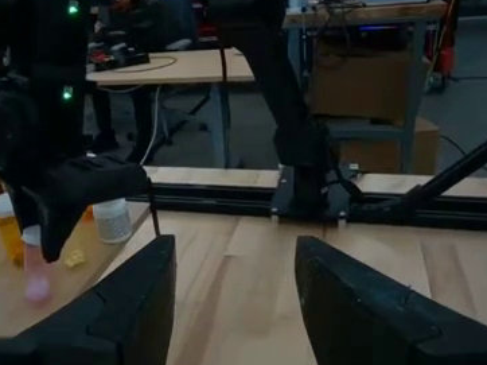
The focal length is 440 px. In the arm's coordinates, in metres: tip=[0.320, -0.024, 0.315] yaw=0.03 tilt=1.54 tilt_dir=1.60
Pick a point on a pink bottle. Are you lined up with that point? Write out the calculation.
Pink bottle: at (36, 286)
Going straight down, the gripper lands: below the image
Gap right in the image ≈ -0.166 m
Gap up in the image ≈ 0.223 m
Image right, in the arm's axes = (cos(yaw), sin(yaw)) = (cos(0.03), sin(0.03)) = (1.000, 0.030)
Image up, in the arm's axes = (-sin(yaw), cos(yaw)) = (-0.030, 1.000)
Move = gap right · image right + gap up · image up = -0.166 · (1.000, 0.030) + 0.223 · (-0.030, 1.000) = (-0.173, 0.218) m
Goal = tip + move = (0.320, -0.024) + (-0.173, 0.218) = (0.147, 0.194) m
Length of the move = √((-0.173)² + 0.218²) = 0.278 m
Lined up (within 0.02 m)? 0.278 ≥ 0.02, so no
